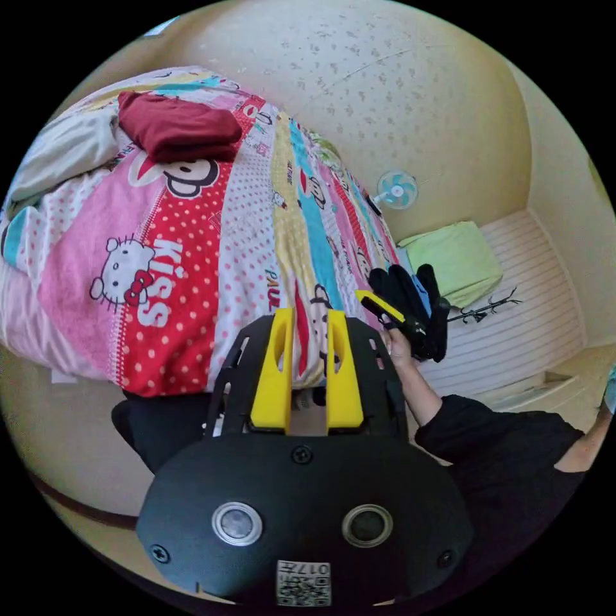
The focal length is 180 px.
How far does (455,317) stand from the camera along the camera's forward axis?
1.813m

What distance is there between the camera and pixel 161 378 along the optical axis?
135 millimetres

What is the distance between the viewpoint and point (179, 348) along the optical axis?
0.499 ft

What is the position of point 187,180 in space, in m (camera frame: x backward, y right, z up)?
(-0.201, -0.201, 0.215)

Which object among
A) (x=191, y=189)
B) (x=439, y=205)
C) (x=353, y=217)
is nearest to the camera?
(x=191, y=189)

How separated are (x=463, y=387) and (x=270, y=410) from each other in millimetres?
2786

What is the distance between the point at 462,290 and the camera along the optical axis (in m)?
1.655

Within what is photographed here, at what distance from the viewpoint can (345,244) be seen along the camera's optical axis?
594 mm

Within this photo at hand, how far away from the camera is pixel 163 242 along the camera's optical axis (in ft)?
0.515

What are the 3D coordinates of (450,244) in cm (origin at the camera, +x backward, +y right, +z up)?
(-172.4, 170.1, 84.6)

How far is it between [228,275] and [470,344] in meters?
2.715

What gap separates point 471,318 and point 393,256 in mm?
1590

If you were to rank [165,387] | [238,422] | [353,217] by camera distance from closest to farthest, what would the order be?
[238,422] → [165,387] → [353,217]

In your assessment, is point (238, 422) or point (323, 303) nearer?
point (238, 422)

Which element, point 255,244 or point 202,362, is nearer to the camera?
point 202,362

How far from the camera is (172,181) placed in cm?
18.4

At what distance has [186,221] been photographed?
186mm

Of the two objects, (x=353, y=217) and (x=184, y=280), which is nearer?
(x=184, y=280)

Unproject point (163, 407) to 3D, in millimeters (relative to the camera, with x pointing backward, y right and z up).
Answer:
(-135, -154, -97)

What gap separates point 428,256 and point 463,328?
1055 mm

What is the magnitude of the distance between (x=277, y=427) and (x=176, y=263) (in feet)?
0.655

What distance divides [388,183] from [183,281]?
1.631 m

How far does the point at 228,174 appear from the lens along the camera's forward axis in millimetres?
270
